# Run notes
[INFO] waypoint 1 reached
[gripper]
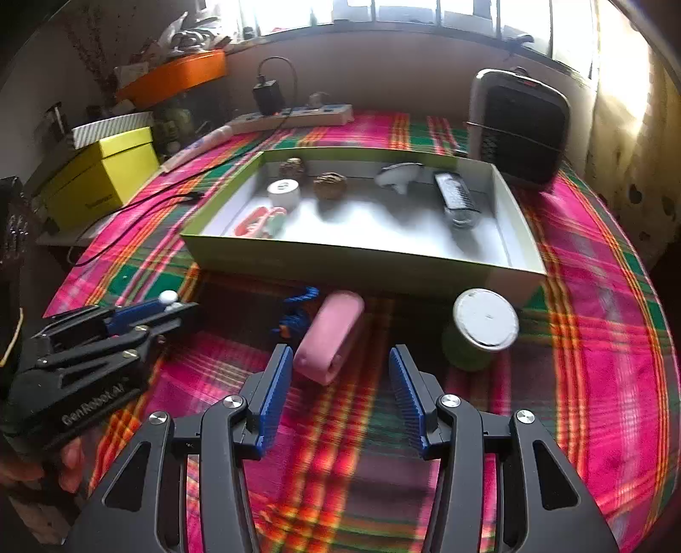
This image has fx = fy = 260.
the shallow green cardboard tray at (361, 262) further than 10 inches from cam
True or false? False
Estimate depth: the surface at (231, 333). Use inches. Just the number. 6.0
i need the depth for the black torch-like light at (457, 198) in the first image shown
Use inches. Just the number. 7.2
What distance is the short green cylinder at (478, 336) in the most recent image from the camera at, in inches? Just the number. 4.1
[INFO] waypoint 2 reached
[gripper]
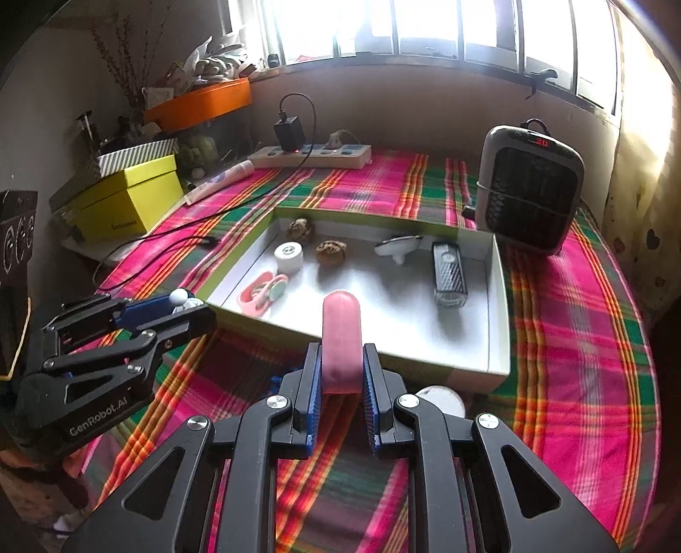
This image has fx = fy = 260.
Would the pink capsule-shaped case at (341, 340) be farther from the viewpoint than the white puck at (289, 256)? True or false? False
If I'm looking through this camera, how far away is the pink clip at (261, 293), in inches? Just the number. 8.5
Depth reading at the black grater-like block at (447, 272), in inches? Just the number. 8.1
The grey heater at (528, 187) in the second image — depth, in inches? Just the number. 7.7
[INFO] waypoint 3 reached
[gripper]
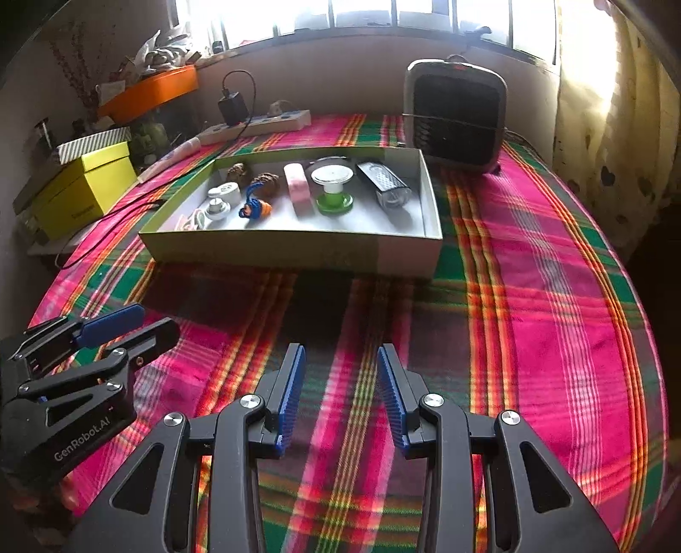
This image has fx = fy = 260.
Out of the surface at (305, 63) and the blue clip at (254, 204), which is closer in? blue clip at (254, 204)
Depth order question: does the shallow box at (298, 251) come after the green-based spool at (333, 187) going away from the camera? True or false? False
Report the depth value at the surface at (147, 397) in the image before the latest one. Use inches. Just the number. 3.3
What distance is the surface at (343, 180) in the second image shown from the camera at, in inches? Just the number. 15.6
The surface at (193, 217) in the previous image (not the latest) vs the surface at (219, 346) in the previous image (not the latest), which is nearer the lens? surface at (219, 346) in the previous image (not the latest)
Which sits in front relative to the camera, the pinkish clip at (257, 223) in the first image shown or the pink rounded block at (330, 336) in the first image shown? pink rounded block
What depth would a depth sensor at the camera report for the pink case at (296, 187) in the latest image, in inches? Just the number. 8.7
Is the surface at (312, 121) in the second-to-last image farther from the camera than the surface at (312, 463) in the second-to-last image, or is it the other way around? surface at (312, 121) in the second-to-last image
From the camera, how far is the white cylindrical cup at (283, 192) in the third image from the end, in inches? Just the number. 8.3
